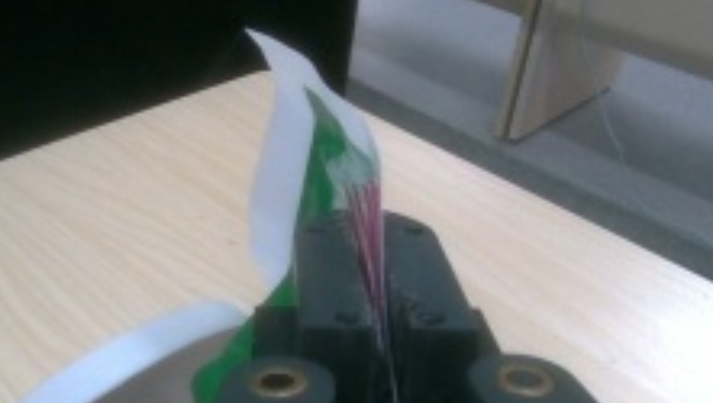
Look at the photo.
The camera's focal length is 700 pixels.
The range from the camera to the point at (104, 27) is 110 cm.
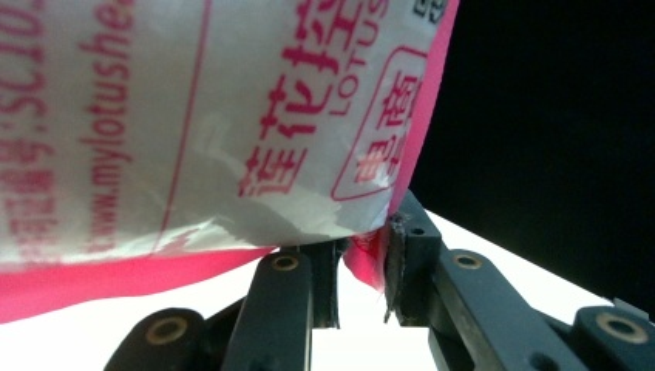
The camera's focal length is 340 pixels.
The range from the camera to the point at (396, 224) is 8 cm.
